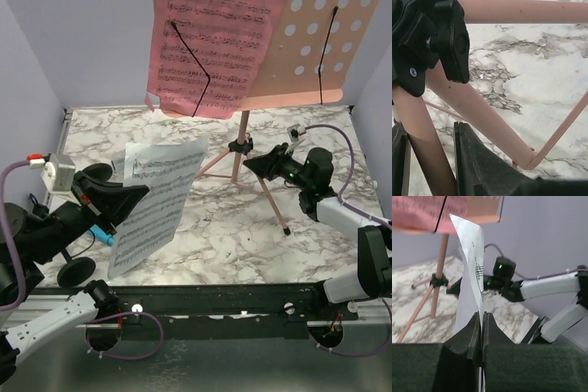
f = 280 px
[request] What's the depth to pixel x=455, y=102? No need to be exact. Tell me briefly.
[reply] The depth of pixel x=455, y=102 is 17 cm.
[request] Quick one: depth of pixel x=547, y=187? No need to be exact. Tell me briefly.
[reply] Measured from the camera, pixel x=547, y=187 is 3 cm away.
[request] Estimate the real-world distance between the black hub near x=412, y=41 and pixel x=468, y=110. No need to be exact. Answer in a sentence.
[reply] In the real scene, the black hub near x=412, y=41 and pixel x=468, y=110 are separated by 7 cm, point to point.
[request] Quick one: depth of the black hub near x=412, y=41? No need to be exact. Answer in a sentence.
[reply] The z-distance from the camera to the black hub near x=412, y=41 is 12 cm.
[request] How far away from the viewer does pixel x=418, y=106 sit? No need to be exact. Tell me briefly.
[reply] Pixel x=418, y=106 is at a depth of 13 cm.
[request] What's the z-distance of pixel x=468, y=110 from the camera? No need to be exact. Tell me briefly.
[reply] Pixel x=468, y=110 is at a depth of 18 cm.
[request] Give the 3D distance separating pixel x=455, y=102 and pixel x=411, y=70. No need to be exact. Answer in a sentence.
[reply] The vector from pixel x=455, y=102 to pixel x=411, y=70 has a length of 5 cm.
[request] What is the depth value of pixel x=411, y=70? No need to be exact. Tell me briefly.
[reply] The camera sees pixel x=411, y=70 at a depth of 13 cm.
